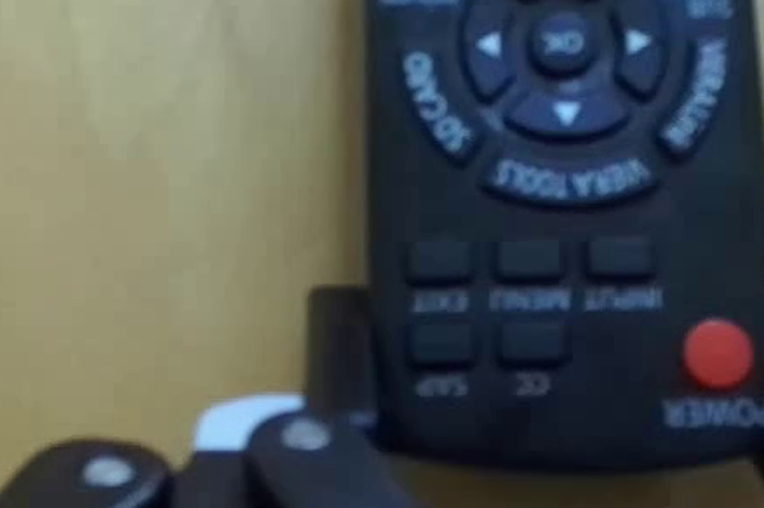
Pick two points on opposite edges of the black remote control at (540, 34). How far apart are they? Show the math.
Physical span ≈ 4.6 cm
Opposite edges: (367, 38), (754, 30)
Span in the image = √((754 − 367)² + (38 − 30)²) = 387 px
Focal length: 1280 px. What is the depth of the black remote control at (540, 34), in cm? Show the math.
Depth = focal length × physical span / span in the image = 1280 × 4.6 / 387 = 15.2 cm
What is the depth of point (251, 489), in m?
0.121
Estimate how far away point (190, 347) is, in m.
0.177
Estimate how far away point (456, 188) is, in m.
0.151
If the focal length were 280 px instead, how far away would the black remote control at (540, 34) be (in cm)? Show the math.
Depth = focal length × physical span / span in the image = 280 × 4.6 / 387 = 3.3 cm
